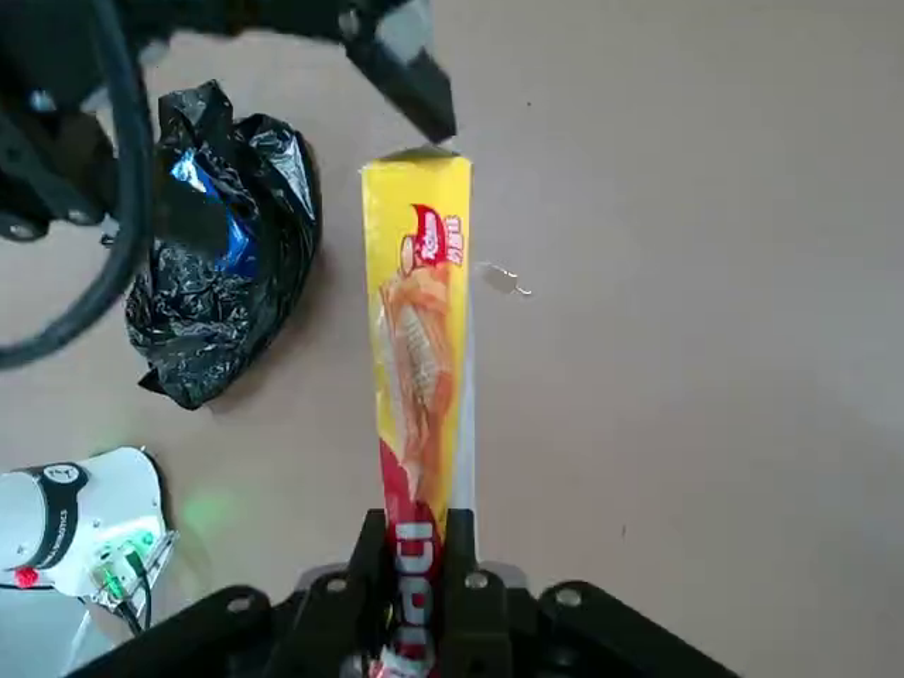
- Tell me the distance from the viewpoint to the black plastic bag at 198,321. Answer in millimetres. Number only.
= 745
